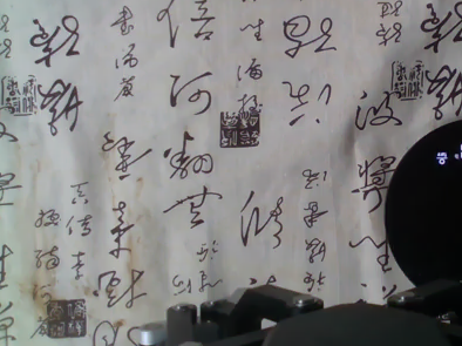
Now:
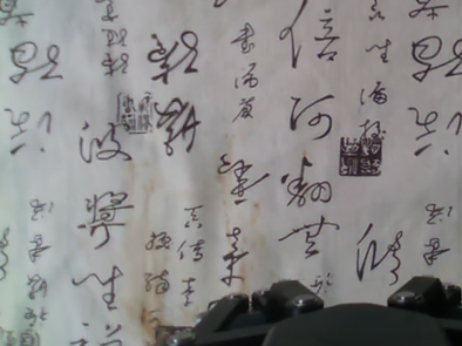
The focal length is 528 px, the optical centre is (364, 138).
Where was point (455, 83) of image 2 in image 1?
[324, 58]
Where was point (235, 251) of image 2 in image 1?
[121, 224]
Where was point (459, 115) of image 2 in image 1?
[328, 87]
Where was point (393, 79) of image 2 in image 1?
[267, 55]
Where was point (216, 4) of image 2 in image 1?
out of view
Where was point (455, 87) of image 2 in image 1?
[324, 61]
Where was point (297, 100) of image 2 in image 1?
[176, 78]
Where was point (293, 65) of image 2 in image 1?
[171, 44]
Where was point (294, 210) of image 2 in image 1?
[177, 182]
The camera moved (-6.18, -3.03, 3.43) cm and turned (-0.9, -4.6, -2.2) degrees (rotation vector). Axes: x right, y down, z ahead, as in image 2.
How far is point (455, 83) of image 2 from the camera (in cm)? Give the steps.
Match in image 1: (324, 58)
Lens distortion: small
Corrected for the turn = (324, 58) rotated by (0.9, 4.6, 2.2) degrees = (370, 49)
Disparity in x = 370 - 455 = -85 px
Pixels from centre = 370 - 364 = 6 px
Depth = (focal length * move right - pixels from centre * move ahead) / disparity = (528 * (-6.18) - 6 * 3.43) / (-85) = (-3263.04 - 20.58) / (-85) = -3283.62 / (-85) = 38.6 cm
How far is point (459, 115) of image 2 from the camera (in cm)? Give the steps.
Match in image 1: (328, 87)
Lens distortion: small
Corrected for the turn = (328, 87) rotated by (0.9, 4.6, 2.2) degrees = (373, 78)
Disparity in x = 373 - 459 = -86 px
Pixels from centre = 373 - 364 = 9 px
Depth = (focal length * move right - pixels from centre * move ahead) / disparity = (528 * (-6.18) - 9 * 3.43) / (-86) = (-3263.04 - 30.87) / (-86) = -3293.91 / (-86) = 38.3 cm
